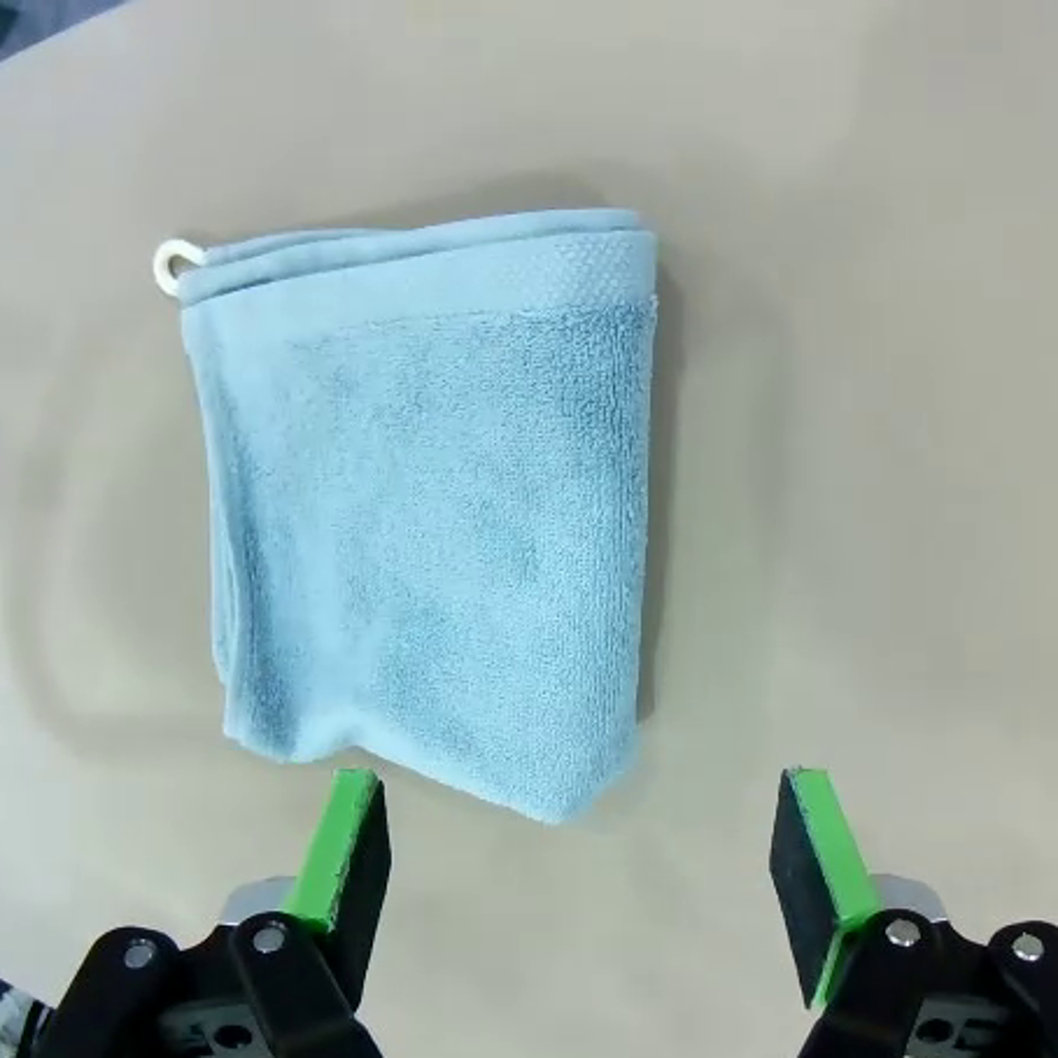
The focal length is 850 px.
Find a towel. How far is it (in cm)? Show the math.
Location: (429, 574)
Endpoints: (403, 229), (448, 784)
Size in the image = sqrt((448 - 403)^2 + (784 - 229)^2) = 557 px
Real size: about 17.6 cm
Distance = focal length * real size / size in the image = 850 * 17.6 / 557 = 26.9 cm
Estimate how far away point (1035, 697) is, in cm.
24.5
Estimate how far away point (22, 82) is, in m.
0.28
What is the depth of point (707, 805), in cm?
29.0
